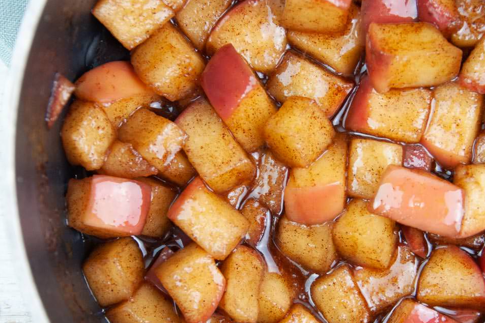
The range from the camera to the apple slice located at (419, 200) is 28 cm.
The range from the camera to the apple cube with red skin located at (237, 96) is 28 cm.
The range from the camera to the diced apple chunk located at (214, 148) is 29 cm.
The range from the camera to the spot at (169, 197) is 29 cm.
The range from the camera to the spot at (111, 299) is 29 cm.
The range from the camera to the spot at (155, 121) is 28 cm.
